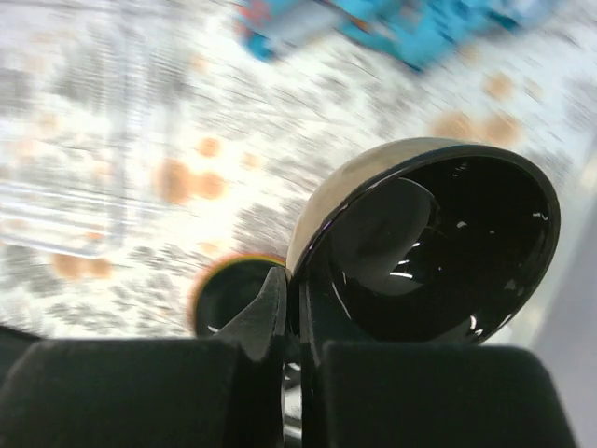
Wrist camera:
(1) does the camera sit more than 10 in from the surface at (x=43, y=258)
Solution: Yes.
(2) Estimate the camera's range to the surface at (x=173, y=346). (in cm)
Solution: The depth is 3.4 cm.
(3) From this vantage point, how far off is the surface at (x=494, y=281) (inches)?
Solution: Somewhere near 6.6 in.
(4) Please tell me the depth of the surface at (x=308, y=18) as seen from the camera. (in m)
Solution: That's 0.313 m.
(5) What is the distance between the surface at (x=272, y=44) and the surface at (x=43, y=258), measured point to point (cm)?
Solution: About 36.6 cm, straight-line.
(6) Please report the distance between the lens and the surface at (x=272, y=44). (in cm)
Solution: Its depth is about 33.1 cm.
